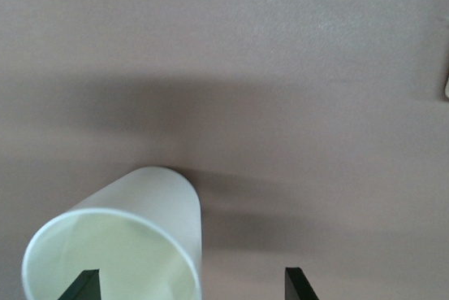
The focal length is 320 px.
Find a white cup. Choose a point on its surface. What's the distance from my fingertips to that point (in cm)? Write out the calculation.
Where the fingertips would meet: pixel (193, 273), depth ≈ 16.4 cm
White cup: pixel (135, 231), depth ≈ 20.3 cm
Forward = object depth − fingertip depth = 20.3 − 16.4 = 3.9 cm
Right of the fingertips ≈ -4.0 cm
Down from the fingertips ≈ -1.3 cm
Distance = √(forward² + right² + down²) = √(3.9² + (-4.0)² + (-1.3)²) = 5.7 cm
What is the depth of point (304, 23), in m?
0.168
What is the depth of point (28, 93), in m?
0.191
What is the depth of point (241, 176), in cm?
19.6
